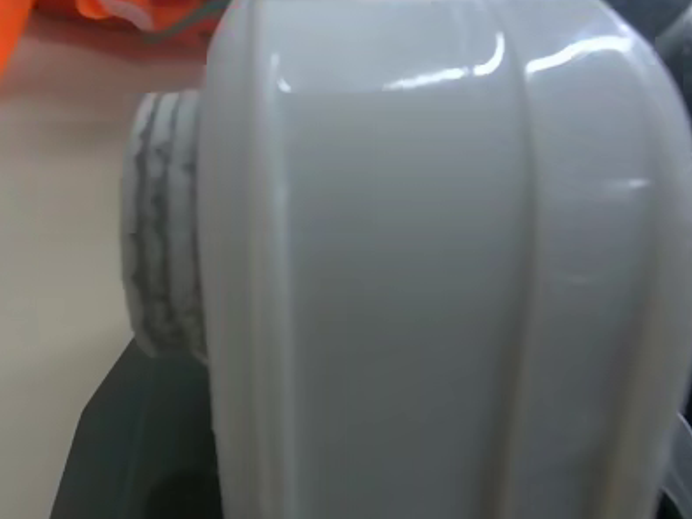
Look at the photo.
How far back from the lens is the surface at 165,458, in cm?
6.0 cm
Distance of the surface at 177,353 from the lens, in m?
0.059 m
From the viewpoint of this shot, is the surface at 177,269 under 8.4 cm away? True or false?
True
